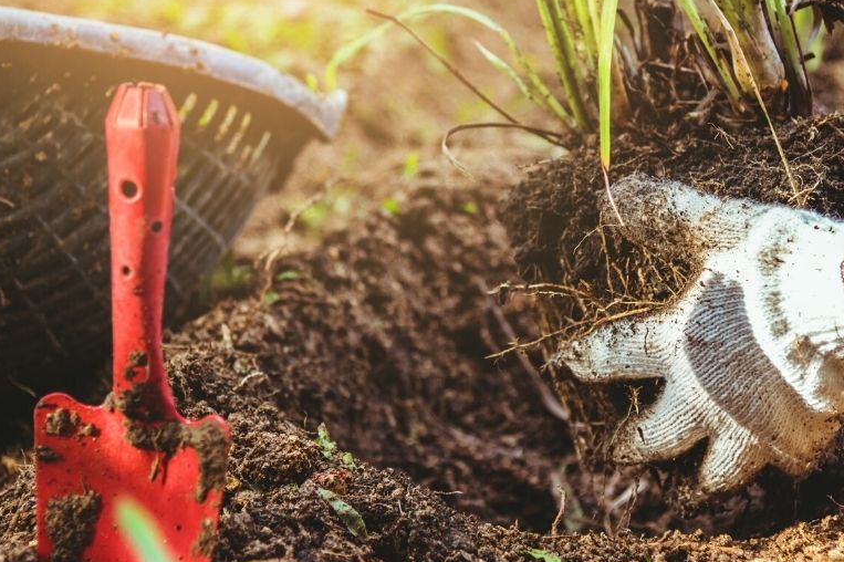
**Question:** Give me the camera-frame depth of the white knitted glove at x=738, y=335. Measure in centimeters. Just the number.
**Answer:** 55.9

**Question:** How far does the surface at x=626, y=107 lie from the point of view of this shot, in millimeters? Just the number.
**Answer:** 608

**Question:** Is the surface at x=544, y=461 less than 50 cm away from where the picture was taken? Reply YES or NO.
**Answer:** NO.

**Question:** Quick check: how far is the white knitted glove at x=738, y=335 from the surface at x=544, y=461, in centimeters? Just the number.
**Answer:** 17.9

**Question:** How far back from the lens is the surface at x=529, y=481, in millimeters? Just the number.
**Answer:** 694

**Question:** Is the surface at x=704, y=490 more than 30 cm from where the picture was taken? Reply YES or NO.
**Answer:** YES.

